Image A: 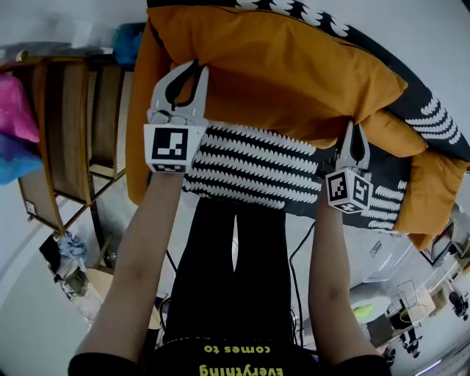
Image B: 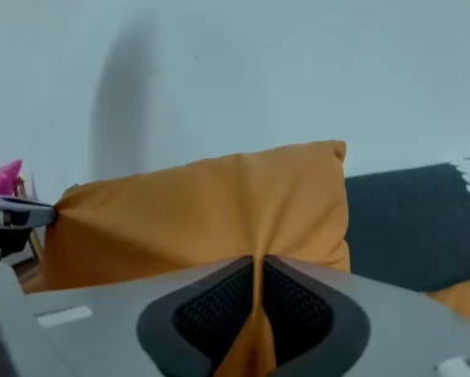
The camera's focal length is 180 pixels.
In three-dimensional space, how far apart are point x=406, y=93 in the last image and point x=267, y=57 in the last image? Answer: 25.4cm.
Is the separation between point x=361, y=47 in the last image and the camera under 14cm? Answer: No.
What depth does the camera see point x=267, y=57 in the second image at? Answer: 27.4cm.
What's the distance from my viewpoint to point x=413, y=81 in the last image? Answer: 18.7cm.
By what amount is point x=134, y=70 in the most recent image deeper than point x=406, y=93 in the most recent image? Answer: 18.6cm.
